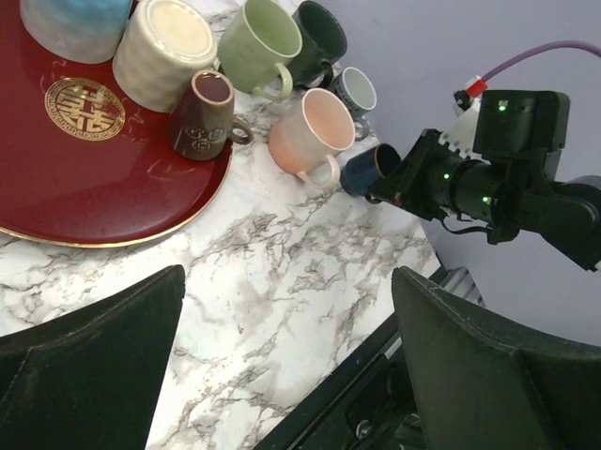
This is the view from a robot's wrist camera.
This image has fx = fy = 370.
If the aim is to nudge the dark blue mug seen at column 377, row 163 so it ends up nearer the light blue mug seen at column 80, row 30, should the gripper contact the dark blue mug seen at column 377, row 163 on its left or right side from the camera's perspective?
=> right
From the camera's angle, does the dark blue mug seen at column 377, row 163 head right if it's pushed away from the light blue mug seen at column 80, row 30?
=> yes
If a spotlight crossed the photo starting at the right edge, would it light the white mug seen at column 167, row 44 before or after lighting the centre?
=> after
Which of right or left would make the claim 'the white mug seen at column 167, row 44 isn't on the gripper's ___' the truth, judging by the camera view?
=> right
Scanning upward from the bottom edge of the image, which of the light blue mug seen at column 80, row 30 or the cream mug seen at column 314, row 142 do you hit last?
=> the light blue mug
